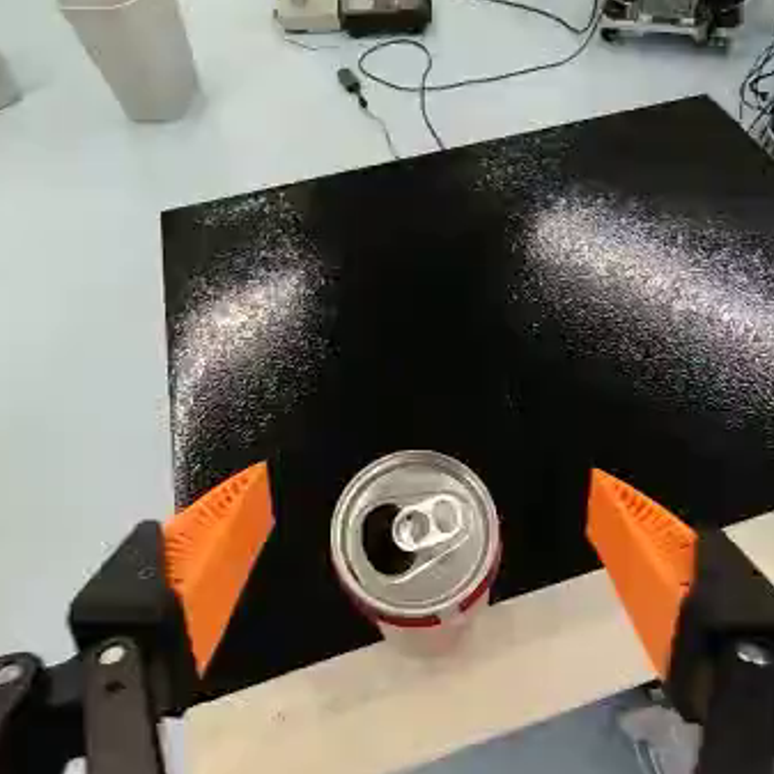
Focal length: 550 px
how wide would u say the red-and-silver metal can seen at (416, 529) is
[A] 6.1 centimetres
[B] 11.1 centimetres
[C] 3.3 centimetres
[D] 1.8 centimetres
A
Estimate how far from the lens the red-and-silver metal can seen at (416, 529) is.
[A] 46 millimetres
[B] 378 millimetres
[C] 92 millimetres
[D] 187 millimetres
D
